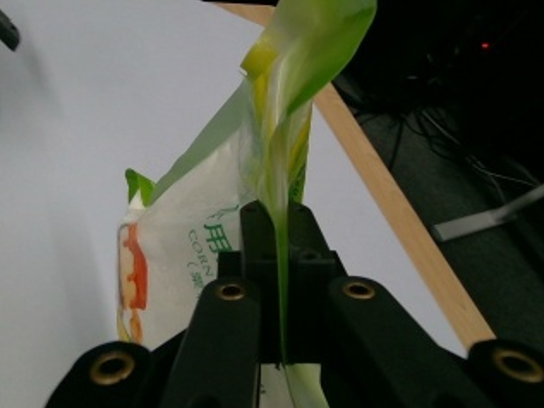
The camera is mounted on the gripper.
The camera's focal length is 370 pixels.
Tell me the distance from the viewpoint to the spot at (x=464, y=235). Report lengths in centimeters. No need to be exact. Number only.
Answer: 164
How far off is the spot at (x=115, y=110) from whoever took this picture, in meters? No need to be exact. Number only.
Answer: 0.38
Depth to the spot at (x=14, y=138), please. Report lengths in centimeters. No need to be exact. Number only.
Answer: 32
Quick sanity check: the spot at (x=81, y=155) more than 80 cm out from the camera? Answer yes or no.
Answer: no
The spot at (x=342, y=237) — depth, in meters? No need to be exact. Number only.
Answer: 0.42
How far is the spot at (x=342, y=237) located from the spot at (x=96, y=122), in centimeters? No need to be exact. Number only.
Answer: 29
